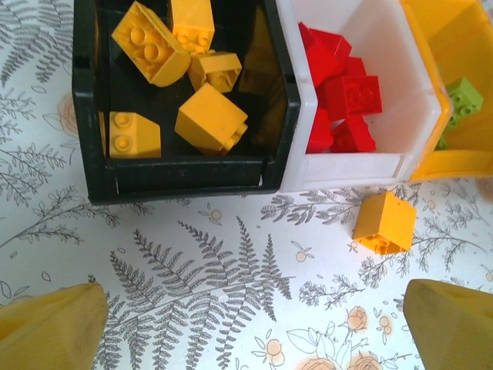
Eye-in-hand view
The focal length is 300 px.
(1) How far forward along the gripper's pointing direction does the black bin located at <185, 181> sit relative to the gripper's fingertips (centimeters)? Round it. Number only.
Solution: 10
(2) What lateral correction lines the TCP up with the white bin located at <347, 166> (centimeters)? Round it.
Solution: right 7
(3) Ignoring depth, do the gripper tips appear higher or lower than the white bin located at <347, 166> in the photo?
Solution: lower
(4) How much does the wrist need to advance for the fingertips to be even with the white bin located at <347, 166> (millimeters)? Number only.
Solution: 137
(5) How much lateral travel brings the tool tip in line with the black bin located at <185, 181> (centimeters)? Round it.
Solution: left 4
